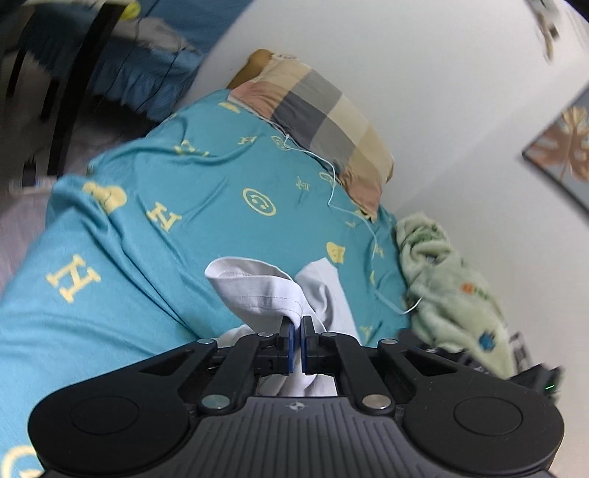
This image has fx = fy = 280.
Can you tell if the surface at (403, 271) is more than 60 centimeters away from the camera? Reply YES or NO.
YES.
Can you tell if the surface at (376, 124) is more than 50 centimeters away from the camera? Reply YES or NO.
YES.
Can you tell if the surface at (238, 46) is more than 57 centimeters away from the camera? Reply YES or NO.
YES.
Can you tell if the surface at (328, 402) is more than 2.8 centimeters away from the camera? Reply YES or NO.
YES.
Can you tell if the surface at (427, 235) is more than 190 centimeters away from the camera? Reply YES or NO.
NO.
Can you tell if the surface at (352, 110) is more than 230 centimeters away from the camera? Reply YES or NO.
NO.
For the log: distance between the surface at (328, 402) and the surface at (352, 110)?
About 115.1 centimeters.
